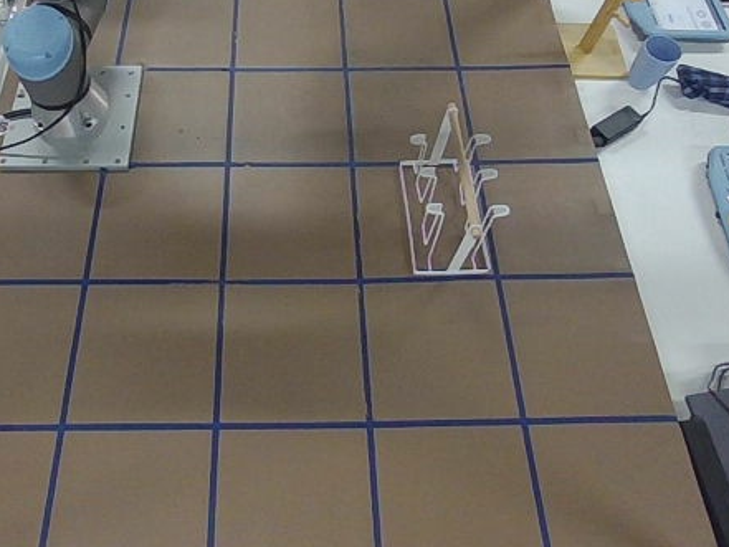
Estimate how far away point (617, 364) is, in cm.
98.3
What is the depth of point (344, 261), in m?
1.079
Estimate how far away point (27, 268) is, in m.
1.075
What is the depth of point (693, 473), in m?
0.902
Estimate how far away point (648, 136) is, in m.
1.297
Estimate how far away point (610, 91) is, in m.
1.357
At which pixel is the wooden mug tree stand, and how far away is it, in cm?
(600, 47), 140.3 cm
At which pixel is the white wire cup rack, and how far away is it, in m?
(447, 230), 1.105 m
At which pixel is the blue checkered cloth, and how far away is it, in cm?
(696, 83), 131.9 cm
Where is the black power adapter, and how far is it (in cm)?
(624, 119), 129.5 cm
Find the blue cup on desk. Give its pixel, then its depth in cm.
(657, 55), 130.1 cm
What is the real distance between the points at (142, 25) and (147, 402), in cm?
81.7
